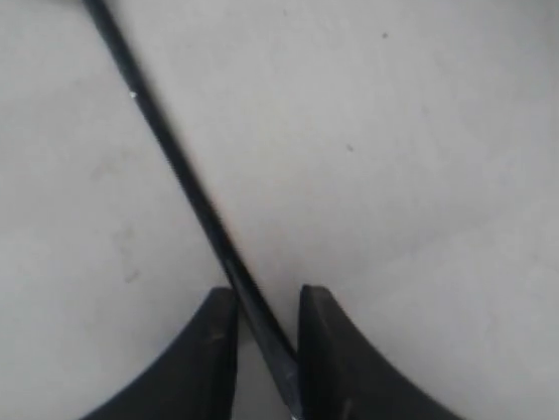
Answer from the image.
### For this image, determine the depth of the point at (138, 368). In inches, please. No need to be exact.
Roughly 5 in.

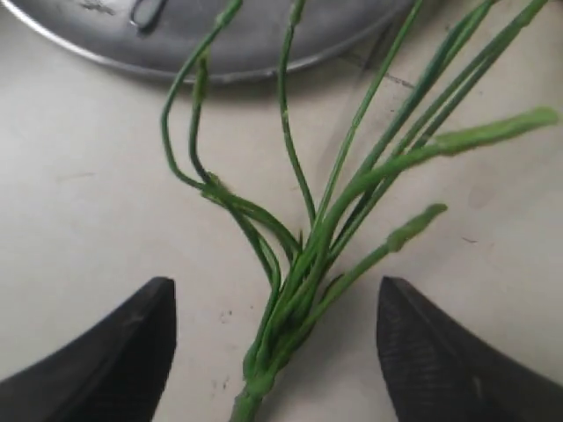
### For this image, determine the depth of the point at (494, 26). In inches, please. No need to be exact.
Roughly 8 in.

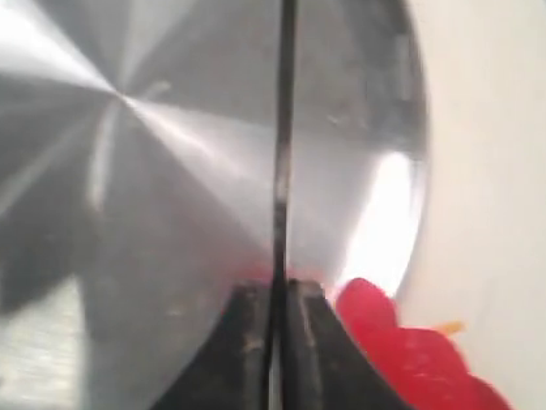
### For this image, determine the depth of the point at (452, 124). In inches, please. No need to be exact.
Roughly 12 in.

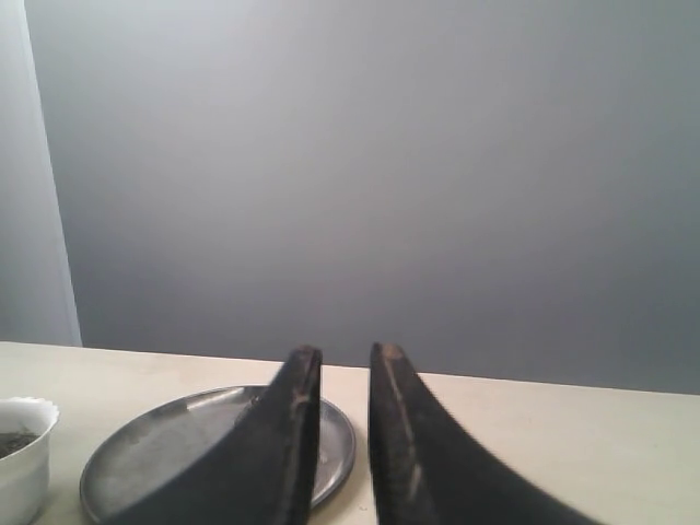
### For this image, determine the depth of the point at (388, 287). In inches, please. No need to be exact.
Roughly 34 in.

